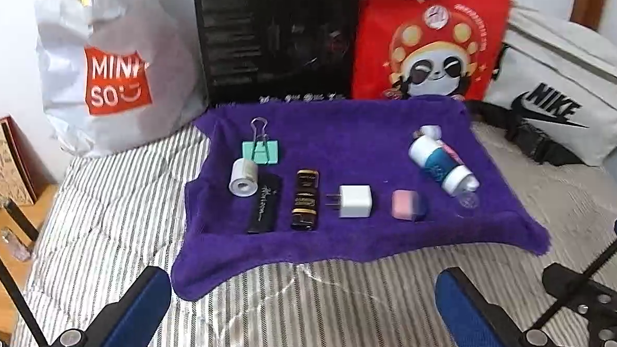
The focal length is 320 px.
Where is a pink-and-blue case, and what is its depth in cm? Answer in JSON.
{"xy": [408, 205], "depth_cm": 31.2}
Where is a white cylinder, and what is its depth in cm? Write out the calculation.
Position in the image: (243, 176)
Edges: (240, 197), (249, 159)
Span in pixels = √((249 − 240)² + (197 − 159)²) = 39 px
Physical span ≈ 4.2 cm
Depth = focal length × physical span ÷ span in pixels = 320 × 4.2 ÷ 39 = 34.5 cm
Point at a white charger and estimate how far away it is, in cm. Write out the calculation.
Position in the image: (355, 201)
Edges: (349, 185), (349, 218)
Span in pixels = 218 − 185 = 33 px
Physical span ≈ 3.3 cm
Depth = focal length × physical span ÷ span in pixels = 320 × 3.3 ÷ 33 = 32.0 cm
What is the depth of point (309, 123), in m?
0.414
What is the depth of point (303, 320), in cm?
25.3
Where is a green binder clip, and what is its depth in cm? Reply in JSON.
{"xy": [260, 150], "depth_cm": 37.1}
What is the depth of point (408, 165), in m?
0.376
